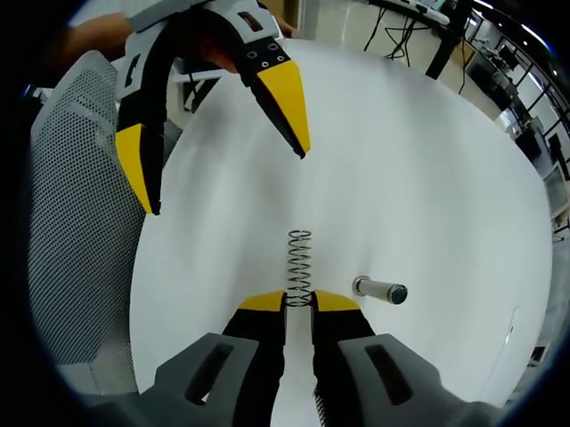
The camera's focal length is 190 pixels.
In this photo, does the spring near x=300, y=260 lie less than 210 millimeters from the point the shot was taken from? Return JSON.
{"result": true}

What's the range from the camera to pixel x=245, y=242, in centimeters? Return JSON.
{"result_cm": 14.5}

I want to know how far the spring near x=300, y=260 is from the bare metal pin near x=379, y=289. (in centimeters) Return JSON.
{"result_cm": 6.6}

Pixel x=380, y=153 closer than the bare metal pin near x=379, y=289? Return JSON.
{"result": false}

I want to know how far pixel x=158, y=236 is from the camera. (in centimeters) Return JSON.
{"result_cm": 14.6}

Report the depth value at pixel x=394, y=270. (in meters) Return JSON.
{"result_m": 0.139}

